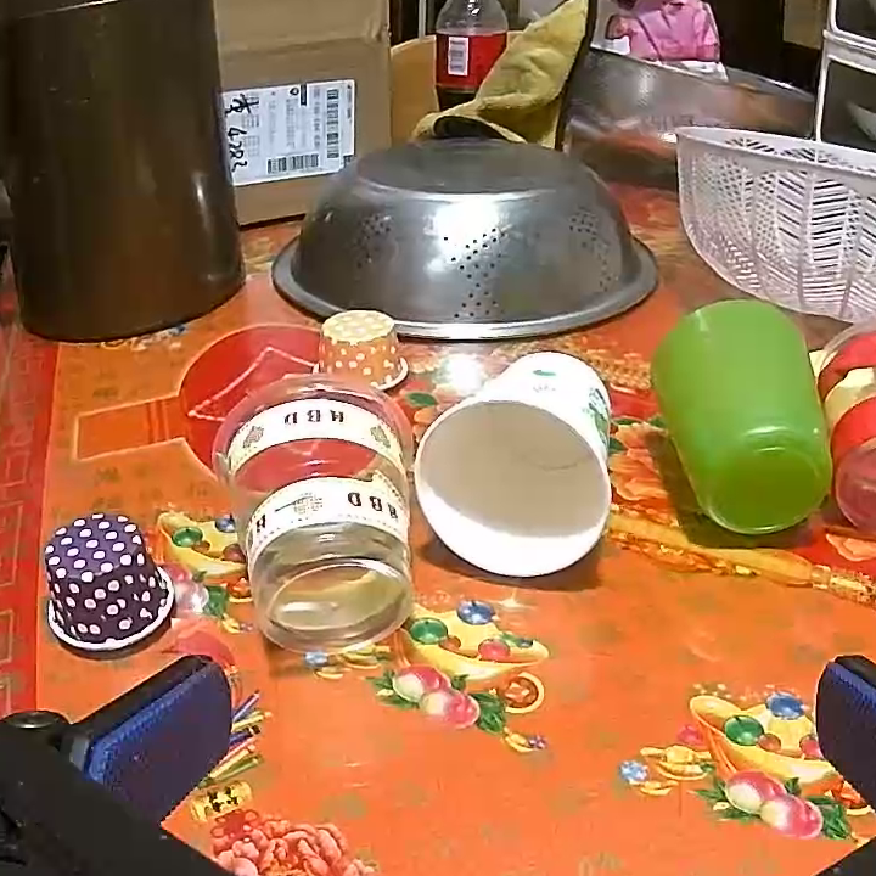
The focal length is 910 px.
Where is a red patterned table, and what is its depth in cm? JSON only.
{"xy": [584, 762], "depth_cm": 27.0}
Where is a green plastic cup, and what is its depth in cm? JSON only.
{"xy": [748, 415], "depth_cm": 33.8}
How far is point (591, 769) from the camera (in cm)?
26.8
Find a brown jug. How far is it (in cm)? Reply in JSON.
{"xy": [104, 116], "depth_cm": 44.6}
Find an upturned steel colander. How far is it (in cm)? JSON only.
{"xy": [469, 237], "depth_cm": 51.1}
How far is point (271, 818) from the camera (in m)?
0.245
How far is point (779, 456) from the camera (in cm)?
33.4
